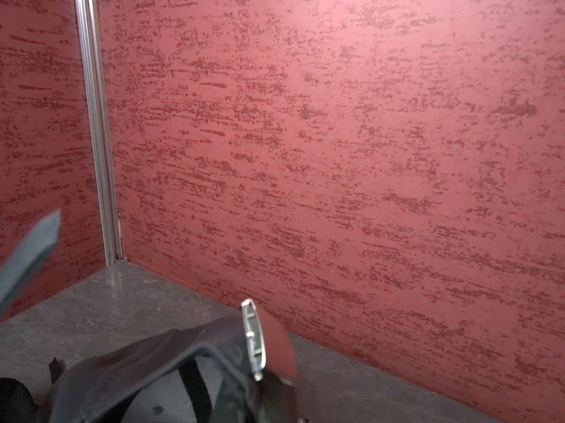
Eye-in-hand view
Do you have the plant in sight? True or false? false
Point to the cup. I can't find the cup in this picture.
